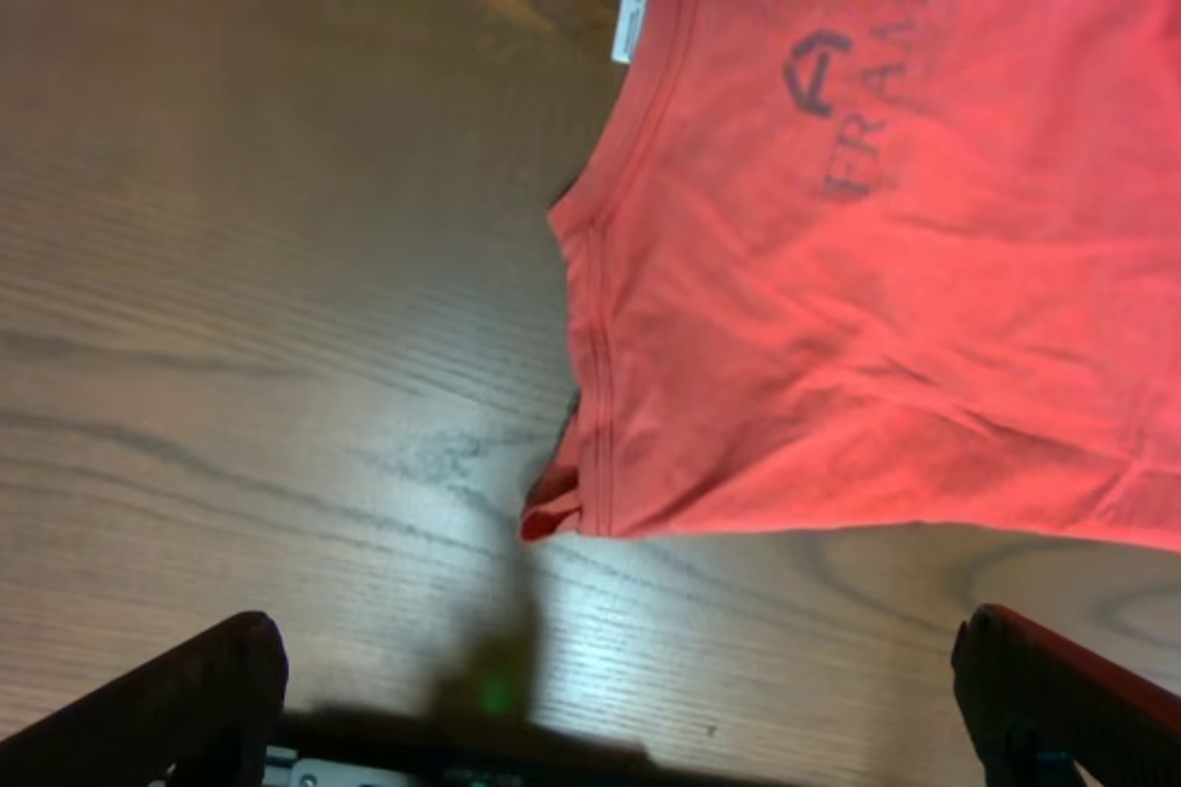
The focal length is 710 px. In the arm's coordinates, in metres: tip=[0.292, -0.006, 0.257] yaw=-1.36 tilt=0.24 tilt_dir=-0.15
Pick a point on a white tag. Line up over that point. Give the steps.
White tag: pixel (628, 36)
Going straight down, the gripper lands at: (573, 339)
Gap right in the picture: about 0.025 m
Gap up in the picture: about 0.140 m
Picture right, in the arm's axes = (cos(yaw), sin(yaw)) = (cos(-1.36), sin(-1.36)) = (0.209, -0.978)
Picture up, in the arm's axes = (-sin(yaw), cos(yaw)) = (0.978, 0.209)
Move = gap right * picture right + gap up * picture up = 0.025 * (0.209, -0.978) + 0.140 * (0.978, 0.209) = (0.142, 0.005) m
New position = tip + move = (0.292, -0.006) + (0.142, 0.005) = (0.434, -0.001) m
Distance to move = sqrt(0.142^2 + 0.005^2) = 0.142 m
Lined up before moving (within 0.02 m)? 0.142 >= 0.02, so no
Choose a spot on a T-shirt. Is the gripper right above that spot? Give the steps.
T-shirt: pixel (934, 215)
Going straight down, the gripper lands at: (573, 339)
Gap right in the picture: about 0.177 m
Gap up in the picture: about 0.063 m
Picture right, in the arm's axes = (cos(yaw), sin(yaw)) = (cos(-1.36), sin(-1.36)) = (0.209, -0.978)
Picture up, in the arm's axes = (-sin(yaw), cos(yaw)) = (0.978, 0.209)
Move = gap right * picture right + gap up * picture up = 0.177 * (0.209, -0.978) + 0.063 * (0.978, 0.209) = (0.099, -0.160) m
New position = tip + move = (0.292, -0.006) + (0.099, -0.160) = (0.391, -0.166) m
Distance to move = sqrt(0.099^2 + (-0.160)^2) = 0.188 m
Lined up (within 0.02 m)? 0.188 >= 0.02, so no
